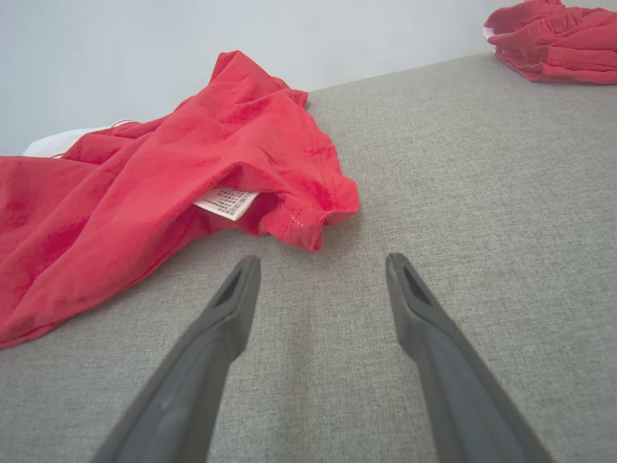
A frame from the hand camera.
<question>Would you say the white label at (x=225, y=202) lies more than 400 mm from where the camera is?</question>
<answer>No</answer>
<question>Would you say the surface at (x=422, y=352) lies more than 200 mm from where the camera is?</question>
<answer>No</answer>
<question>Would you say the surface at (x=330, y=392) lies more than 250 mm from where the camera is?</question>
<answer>No</answer>
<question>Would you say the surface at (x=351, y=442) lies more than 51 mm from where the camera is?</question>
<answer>Yes</answer>
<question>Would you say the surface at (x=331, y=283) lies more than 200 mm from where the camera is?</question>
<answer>No</answer>
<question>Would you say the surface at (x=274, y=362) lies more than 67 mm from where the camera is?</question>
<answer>Yes</answer>
